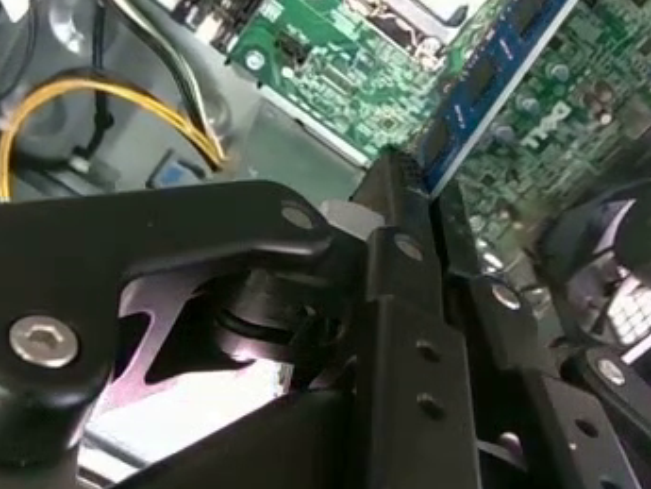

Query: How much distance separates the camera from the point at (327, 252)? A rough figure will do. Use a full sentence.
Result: Seen from the camera, the point at (327, 252) lies at a depth of 5 inches.
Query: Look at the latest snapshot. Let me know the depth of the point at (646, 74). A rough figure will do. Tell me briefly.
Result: The depth at the point at (646, 74) is 13 inches.
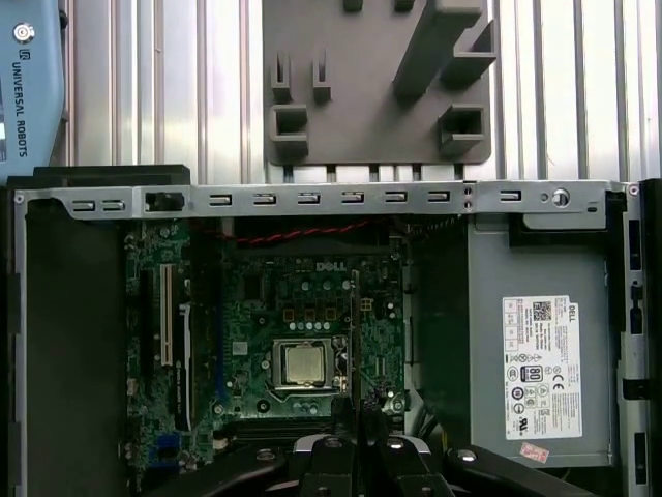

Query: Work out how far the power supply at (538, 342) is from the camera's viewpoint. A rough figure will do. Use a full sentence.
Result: The z-distance from the camera to the power supply at (538, 342) is 9 inches.
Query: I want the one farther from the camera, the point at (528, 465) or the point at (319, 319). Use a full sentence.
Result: Of the point at (528, 465) and the point at (319, 319), the more remote from the camera is the point at (319, 319).
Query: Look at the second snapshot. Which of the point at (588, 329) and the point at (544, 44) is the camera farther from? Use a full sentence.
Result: Of the point at (588, 329) and the point at (544, 44), the camera is farther from the point at (544, 44).
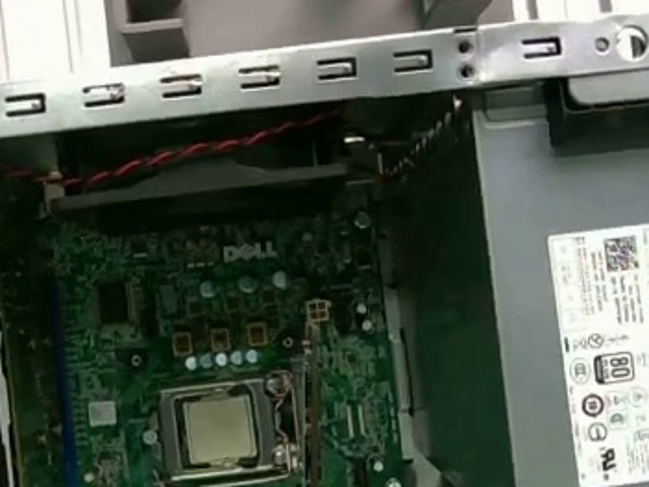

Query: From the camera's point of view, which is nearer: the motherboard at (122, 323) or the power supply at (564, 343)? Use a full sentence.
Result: Between the power supply at (564, 343) and the motherboard at (122, 323), the nearer to the camera turns out to be the power supply.
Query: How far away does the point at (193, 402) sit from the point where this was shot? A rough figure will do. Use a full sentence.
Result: Along the camera's viewing axis, the point at (193, 402) is 14 inches out.
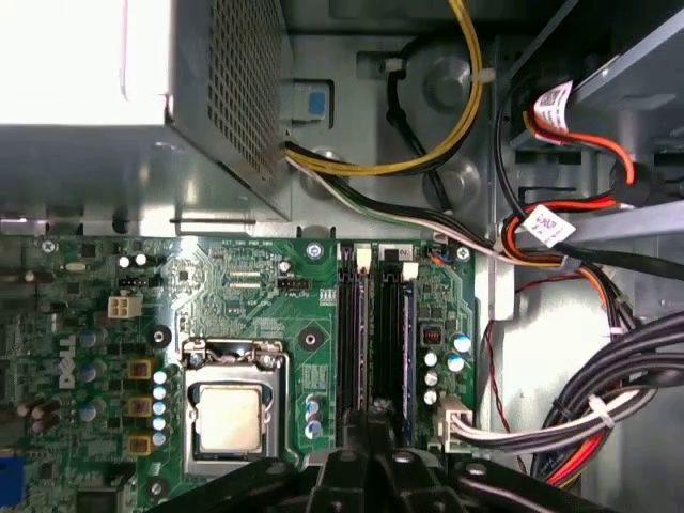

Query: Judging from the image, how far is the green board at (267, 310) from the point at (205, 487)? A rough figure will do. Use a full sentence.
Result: Measured point to point, the green board at (267, 310) and the point at (205, 487) are 5 inches apart.
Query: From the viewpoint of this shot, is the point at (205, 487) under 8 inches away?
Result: Yep
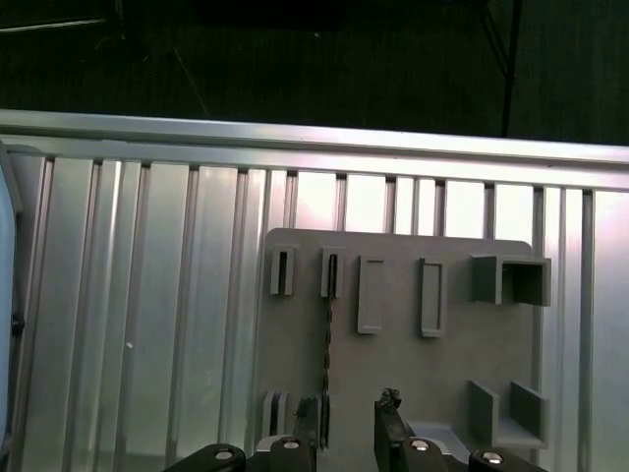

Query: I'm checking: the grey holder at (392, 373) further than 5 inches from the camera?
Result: Yep
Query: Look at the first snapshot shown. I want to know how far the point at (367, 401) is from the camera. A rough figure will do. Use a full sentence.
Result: The distance between the lens and the point at (367, 401) is 3 inches.
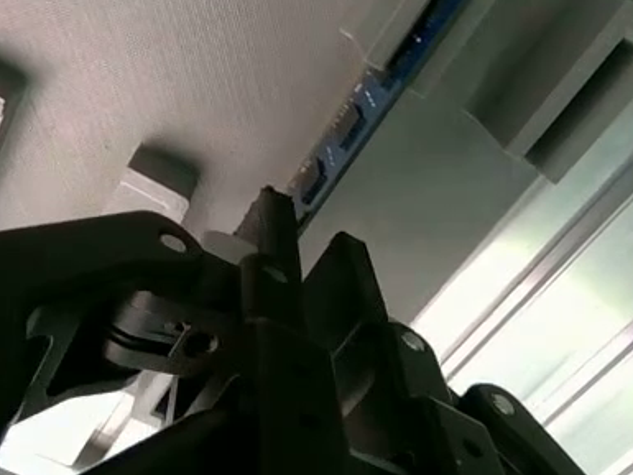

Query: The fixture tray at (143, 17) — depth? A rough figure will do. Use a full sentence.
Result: In camera coordinates, the fixture tray at (143, 17) has a depth of 6 inches.
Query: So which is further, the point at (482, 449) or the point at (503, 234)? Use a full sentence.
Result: Looking at the point at (482, 449) and the point at (503, 234), the one further back is the point at (503, 234).
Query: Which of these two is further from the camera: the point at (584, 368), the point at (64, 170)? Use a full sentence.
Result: Comparing the point at (584, 368) with the point at (64, 170), the object at greater depth is the point at (584, 368).
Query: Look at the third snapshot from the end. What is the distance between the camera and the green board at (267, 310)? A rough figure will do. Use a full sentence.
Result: The estimated depth of the green board at (267, 310) from the camera is 8 inches.
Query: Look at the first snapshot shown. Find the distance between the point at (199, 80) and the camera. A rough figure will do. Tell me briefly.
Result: The point at (199, 80) sits 14 inches from the camera.
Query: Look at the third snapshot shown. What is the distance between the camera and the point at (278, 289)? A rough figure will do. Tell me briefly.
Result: The depth at the point at (278, 289) is 14 inches.
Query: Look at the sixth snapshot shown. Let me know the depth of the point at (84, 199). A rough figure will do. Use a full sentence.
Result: The range from the camera to the point at (84, 199) is 6 inches.
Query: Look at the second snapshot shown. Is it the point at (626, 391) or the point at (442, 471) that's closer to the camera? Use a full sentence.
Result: In the depth comparison of the point at (626, 391) and the point at (442, 471), the closer one is the point at (442, 471).
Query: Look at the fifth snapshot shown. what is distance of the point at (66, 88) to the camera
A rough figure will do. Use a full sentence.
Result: The z-distance from the camera to the point at (66, 88) is 42 inches.
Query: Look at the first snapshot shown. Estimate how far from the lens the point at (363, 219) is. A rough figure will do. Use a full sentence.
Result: The distance from the camera to the point at (363, 219) is 5 inches.
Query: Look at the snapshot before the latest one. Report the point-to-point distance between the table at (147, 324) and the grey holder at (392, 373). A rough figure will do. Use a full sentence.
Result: In the real scene, the table at (147, 324) and the grey holder at (392, 373) are separated by 8 inches, point to point.
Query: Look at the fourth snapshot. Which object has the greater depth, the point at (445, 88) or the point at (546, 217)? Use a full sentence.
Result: Of the two, the point at (445, 88) and the point at (546, 217), the farther is the point at (445, 88).
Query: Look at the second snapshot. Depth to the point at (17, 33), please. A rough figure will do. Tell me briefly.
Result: The depth at the point at (17, 33) is 13 inches.
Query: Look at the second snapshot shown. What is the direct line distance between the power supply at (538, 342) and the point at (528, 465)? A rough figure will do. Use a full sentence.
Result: The actual distance between the power supply at (538, 342) and the point at (528, 465) is close to 3 inches.
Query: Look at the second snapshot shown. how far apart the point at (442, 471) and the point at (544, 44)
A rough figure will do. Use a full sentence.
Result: A straight line from the point at (442, 471) to the point at (544, 44) would be 16 inches long.
